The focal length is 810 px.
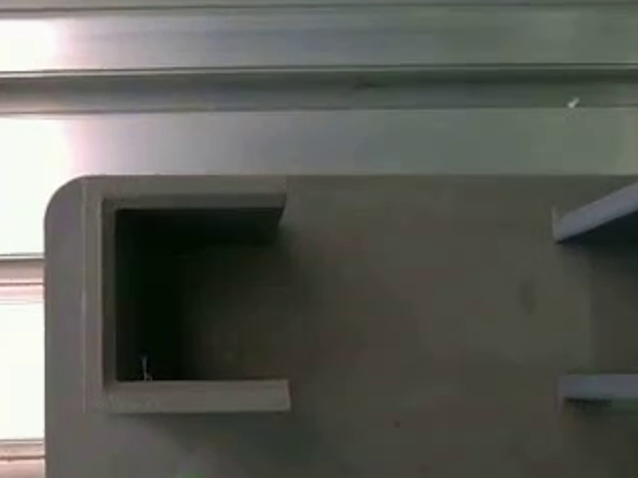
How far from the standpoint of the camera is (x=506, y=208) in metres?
0.18

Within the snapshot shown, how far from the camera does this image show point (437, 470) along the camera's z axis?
0.546ft

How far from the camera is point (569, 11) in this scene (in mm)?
194

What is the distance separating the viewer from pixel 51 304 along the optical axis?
0.538ft

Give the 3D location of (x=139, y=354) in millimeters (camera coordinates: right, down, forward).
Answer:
(-33, 21, 145)

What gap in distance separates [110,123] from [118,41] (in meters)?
0.02

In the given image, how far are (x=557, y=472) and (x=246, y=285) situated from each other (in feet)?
0.25

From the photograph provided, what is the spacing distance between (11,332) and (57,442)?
0.087 feet

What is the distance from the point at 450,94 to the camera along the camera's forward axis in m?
0.19

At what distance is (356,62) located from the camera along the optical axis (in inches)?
7.32

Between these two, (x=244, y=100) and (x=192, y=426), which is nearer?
(x=192, y=426)

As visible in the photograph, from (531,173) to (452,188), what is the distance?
0.069 ft

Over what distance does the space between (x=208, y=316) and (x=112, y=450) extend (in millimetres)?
34

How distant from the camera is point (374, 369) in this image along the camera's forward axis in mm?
168

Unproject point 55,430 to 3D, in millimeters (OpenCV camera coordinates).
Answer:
(-54, 39, 158)

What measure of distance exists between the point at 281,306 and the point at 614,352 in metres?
0.07

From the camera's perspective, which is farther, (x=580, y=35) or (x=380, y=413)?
(x=580, y=35)

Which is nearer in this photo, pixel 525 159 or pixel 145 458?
pixel 145 458

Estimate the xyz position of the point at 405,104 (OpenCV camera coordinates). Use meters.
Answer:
(0.019, -0.029, 0.187)

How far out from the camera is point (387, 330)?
0.558ft

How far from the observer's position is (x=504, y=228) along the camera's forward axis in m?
0.18
